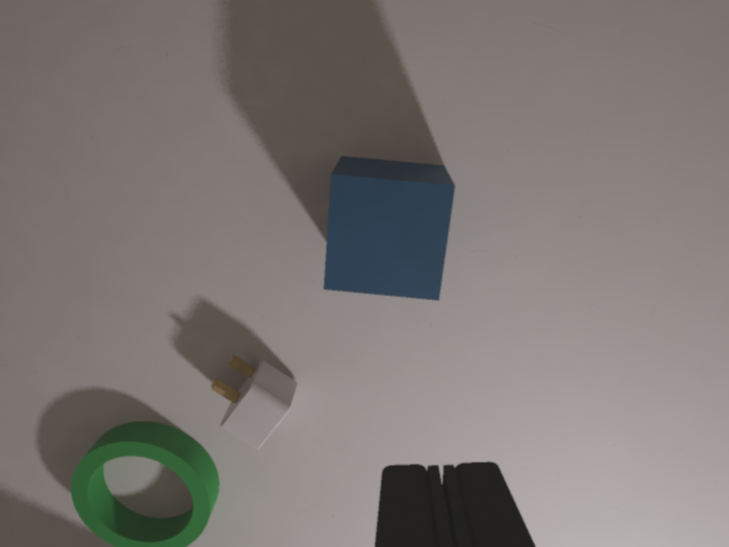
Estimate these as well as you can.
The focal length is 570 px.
Q: How would you describe where the roll of tape at pixel (130, 522) is, relative to the fingers, on all three gripper axes? Report lengths in millimetres. No need to be exact.
A: Left by 191 millimetres, down by 257 millimetres, forward by 259 millimetres.
Q: How far is the charger at pixel (255, 401) from where the fingertips are? Report lengths in millimetres. No need to be exact.
A: 278 millimetres.
Q: Is the spot at pixel (35, 314) still farther away than 100 millimetres along the line the tool tip is pointing? (Y/N)
A: Y.
Q: L/R offset to the spot at pixel (352, 216) from the tips? Report lengths in millimetres. No need to be exact.
A: Left by 19 millimetres.
